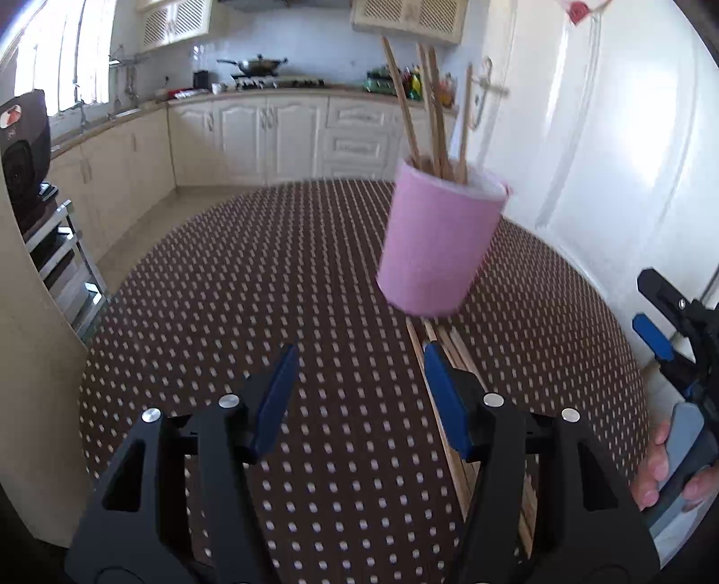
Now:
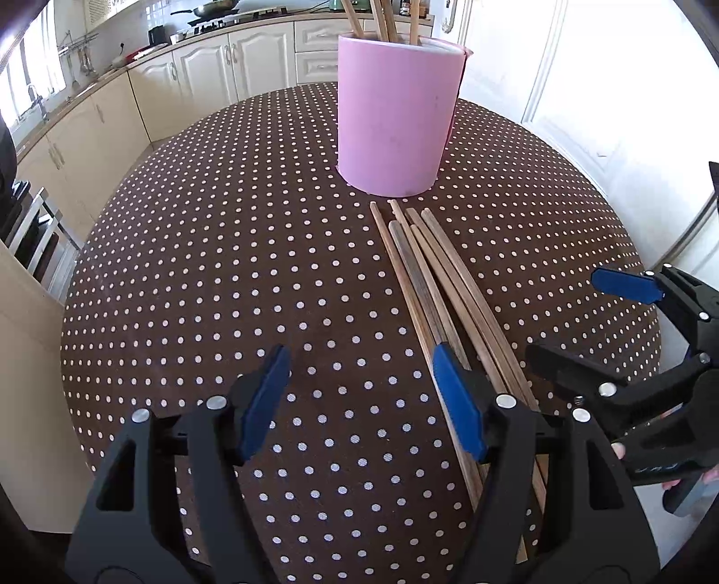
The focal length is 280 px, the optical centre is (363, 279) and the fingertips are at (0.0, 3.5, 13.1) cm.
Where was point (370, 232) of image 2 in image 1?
[406, 348]
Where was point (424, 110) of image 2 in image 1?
[467, 248]
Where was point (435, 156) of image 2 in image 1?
[467, 283]
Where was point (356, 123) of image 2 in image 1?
[407, 252]
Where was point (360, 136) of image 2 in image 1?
[408, 263]
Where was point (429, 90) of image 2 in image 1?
[475, 231]
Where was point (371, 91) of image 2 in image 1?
[423, 225]
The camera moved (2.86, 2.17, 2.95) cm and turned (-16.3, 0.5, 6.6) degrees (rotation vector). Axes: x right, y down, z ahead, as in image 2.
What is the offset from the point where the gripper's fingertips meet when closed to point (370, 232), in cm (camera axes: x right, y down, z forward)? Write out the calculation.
Same point in image 1: (406, 348)
Lens distortion: small
Without the rotation = (406, 348) rotated by (16.3, -0.5, -6.6) degrees = (405, 262)
Disparity in x = 405 − 370 = 35 px
Pixels from centre = 405 − 363 = 42 px
Depth = (focal length × move right − pixels from centre × move ahead) / disparity = (280 × 2.86 − 42 × 2.95) / 35 = (800.8 − 123.9) / 35 = 676.9 / 35 = 19.3 cm
Right of the camera = (x − centre x) × depth / focal length = (370 − 363) × 19.3 / 280 = 0.5 cm
Down from the camera = (y − centre y) × depth / focal length = (232 − 279) × 19.3 / 280 = -3.2 cm
From the fingertips = (right, down, depth) − fingertips = (0.5, -3.2, 19.3) − (0.0, 3.5, 13.1) = (0.5, -6.7, 6.2) cm
Between the fingers? no
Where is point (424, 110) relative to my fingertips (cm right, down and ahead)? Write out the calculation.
Same point in image 1: (467, 248)
Lens distortion: too large to triangulate
Estimated depth ≈ 15.6 cm
Right of the camera ≈ 4.0 cm
Down from the camera ≈ -11.0 cm
From the fingertips = (right, down, depth) − fingertips = (4.0, -11.0, 15.6) − (0.0, 3.5, 13.1) = (4.0, -14.5, 2.5) cm
Between the fingers? no
